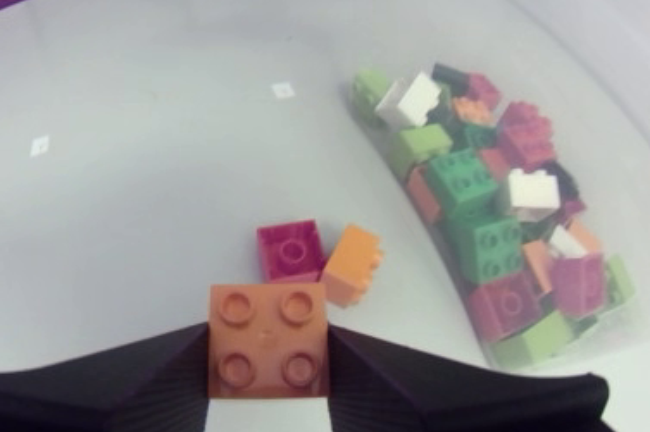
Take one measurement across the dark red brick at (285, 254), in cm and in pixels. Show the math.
Physical span ≈ 3.2 cm
Opposite edges: (261, 258), (320, 249)
Span in the image = √((320 − 261)² + (258 − 249)²) = 60 px
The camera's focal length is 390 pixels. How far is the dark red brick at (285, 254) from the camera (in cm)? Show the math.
Distance = focal length × physical span / span in the image = 390 × 3.2 / 60 = 20.8 cm
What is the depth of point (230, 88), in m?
0.300
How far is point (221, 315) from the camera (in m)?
0.096
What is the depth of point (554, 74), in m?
0.096
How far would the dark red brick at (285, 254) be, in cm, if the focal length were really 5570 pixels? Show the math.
Distance = focal length × physical span / span in the image = 5570 × 3.2 / 60 = 297.1 cm
